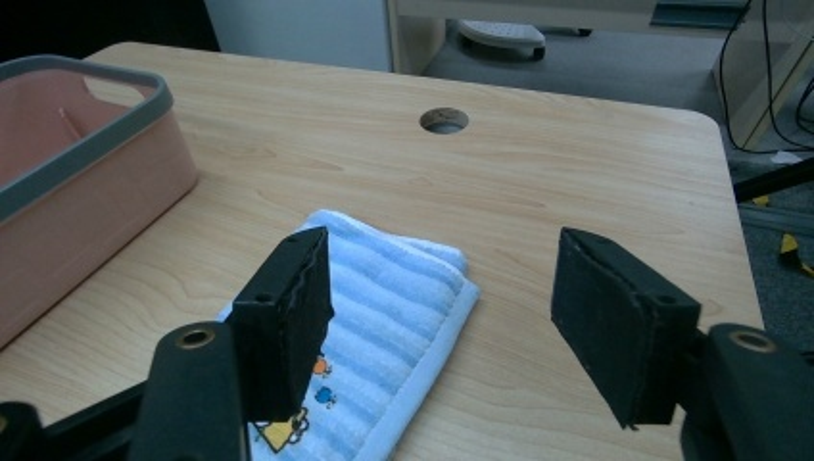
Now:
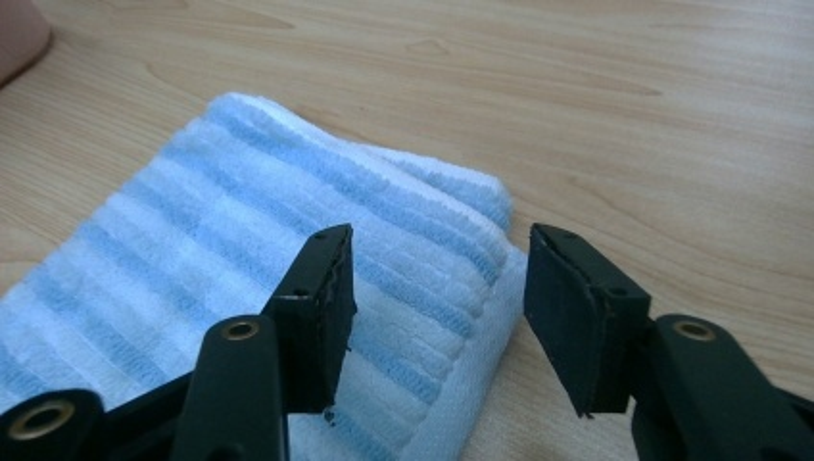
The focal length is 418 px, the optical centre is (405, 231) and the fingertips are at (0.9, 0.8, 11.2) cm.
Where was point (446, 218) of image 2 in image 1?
[435, 266]
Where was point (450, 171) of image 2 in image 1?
[436, 246]
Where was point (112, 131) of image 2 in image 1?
[244, 229]
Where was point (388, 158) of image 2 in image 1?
[406, 240]
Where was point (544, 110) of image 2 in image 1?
[484, 215]
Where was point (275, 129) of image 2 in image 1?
[350, 227]
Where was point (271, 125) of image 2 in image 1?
[348, 225]
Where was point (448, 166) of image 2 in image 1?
[435, 244]
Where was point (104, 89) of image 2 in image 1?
[234, 205]
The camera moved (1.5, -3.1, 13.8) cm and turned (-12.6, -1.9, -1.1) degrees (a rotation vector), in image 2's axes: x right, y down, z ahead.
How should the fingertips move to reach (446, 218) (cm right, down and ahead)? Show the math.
Same point in image 1: (435, 266)
Lens distortion: small
Corrected for the turn = (435, 266) rotated by (12.6, 1.9, 1.1) degrees = (449, 174)
Disparity in y = 174 - 218 = -44 px
Pixels from centre = 174 - 231 = -57 px
Depth = (focal length * move down - pixels from centre * move ahead) / disparity = (418 * (-3.1) - (-57) * 13.8) / (-44) = (-1295.8 - (-786.6)) / (-44) = -509.2 / (-44) = 11.6 cm
Right of the camera = (x - centre x) * depth / focal length = (446 - 405) * 11.6 / 418 = 1.1 cm
Down from the camera = (y - centre y) * depth / focal length = (218 - 231) * 11.6 / 418 = -0.4 cm
From the fingertips = (right, down, depth) - fingertips = (1.1, -0.4, 11.6) - (0.9, 0.8, 11.2) = (0.2, -1.2, 0.4) cm
If I closed now, would that point be between the fingertips? maybe
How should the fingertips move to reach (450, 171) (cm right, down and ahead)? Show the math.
Same point in image 1: (436, 246)
Lens distortion: small
Corrected for the turn = (436, 246) rotated by (12.6, 1.9, 1.1) degrees = (451, 154)
Disparity in y = 154 - 171 = -17 px
Pixels from centre = 154 - 231 = -77 px
Depth = (focal length * move down - pixels from centre * move ahead) / disparity = (418 * (-3.1) - (-77) * 13.8) / (-17) = (-1295.8 - (-1062.6)) / (-17) = -233.2 / (-17) = 13.7 cm
Right of the camera = (x - centre x) * depth / focal length = (450 - 405) * 13.7 / 418 = 1.5 cm
Down from the camera = (y - centre y) * depth / focal length = (171 - 231) * 13.7 / 418 = -2.0 cm
From the fingertips = (right, down, depth) - fingertips = (1.5, -2.0, 13.7) - (0.9, 0.8, 11.2) = (0.6, -2.8, 2.5) cm
If I closed now, would that point be between the fingertips? no
